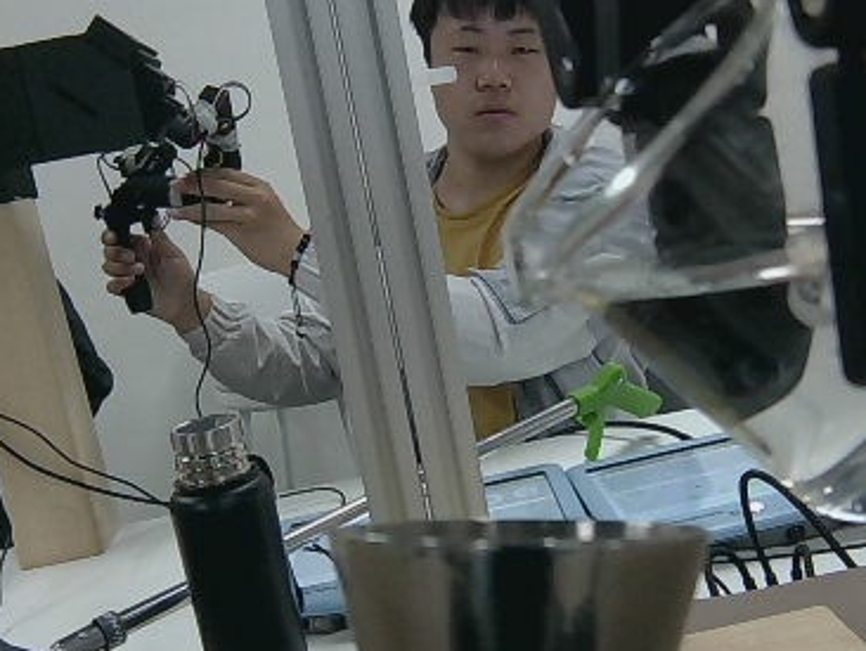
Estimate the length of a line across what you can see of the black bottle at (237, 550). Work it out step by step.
True size ≈ 6.6 cm
Opposite edges: (182, 562), (279, 541)
Size in pixels = √((279 - 182)² + (562 - 541)²) = 99 px
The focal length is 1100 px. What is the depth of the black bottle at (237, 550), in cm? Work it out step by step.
Distance from the camera = focal length × true size / size in pixels = 1100 × 6.6 / 99 = 73.3 cm
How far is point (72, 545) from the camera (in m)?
1.206
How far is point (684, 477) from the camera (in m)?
1.034
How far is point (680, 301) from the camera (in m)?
0.166
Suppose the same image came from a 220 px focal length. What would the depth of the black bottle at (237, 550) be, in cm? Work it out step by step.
Distance from the camera = focal length × true size / size in pixels = 220 × 6.6 / 99 = 14.7 cm
